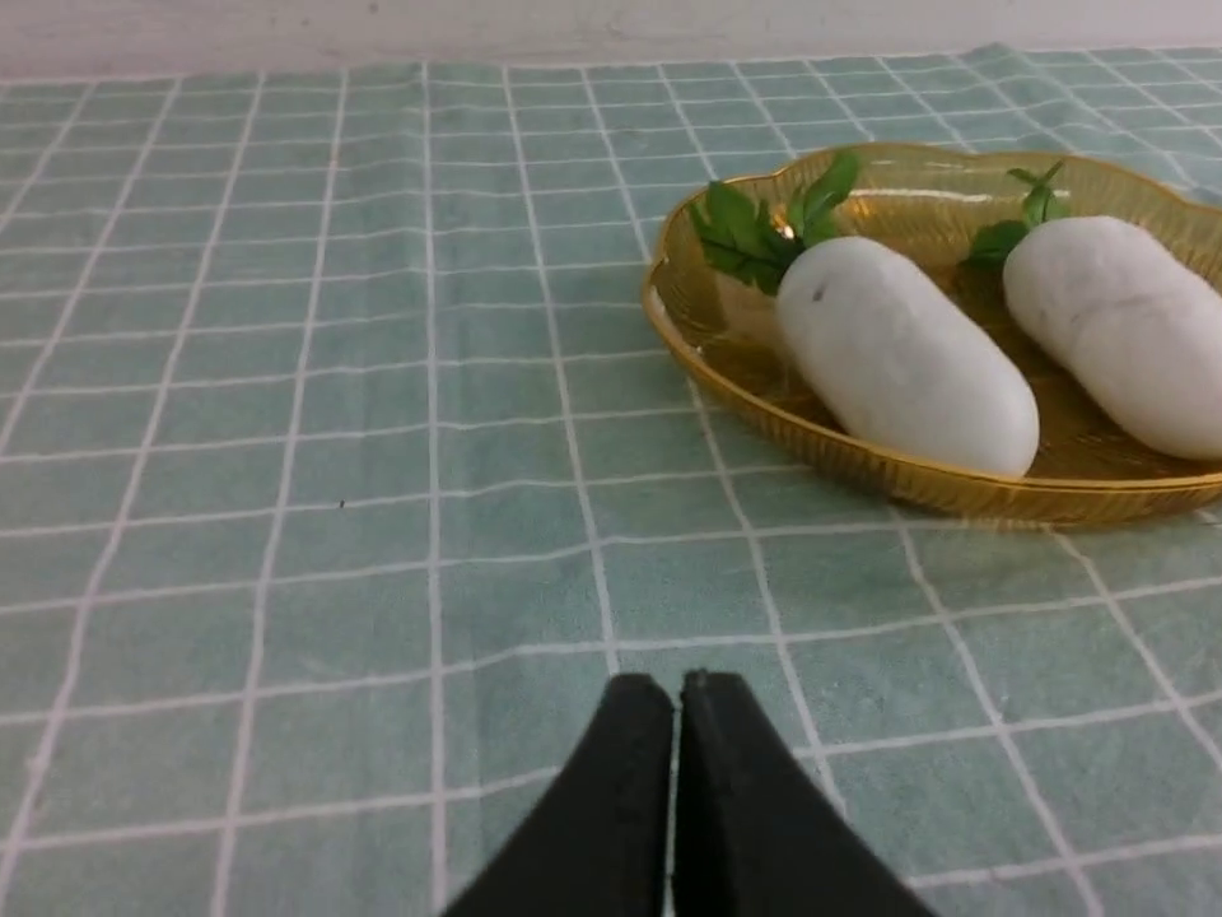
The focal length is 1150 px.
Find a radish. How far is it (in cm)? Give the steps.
Location: (908, 371)
Edge pixels: (805, 376), (930, 280)
Apparent span = √((930 - 805)² + (376 - 280)²) = 158 px
Physical span ≈ 5.0 cm
Distance = focal length · physical span / apparent span = 1150 · 5.0 / 158 = 36.4 cm
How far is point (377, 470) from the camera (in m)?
0.372
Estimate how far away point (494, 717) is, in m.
0.289
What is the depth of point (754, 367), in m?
0.426
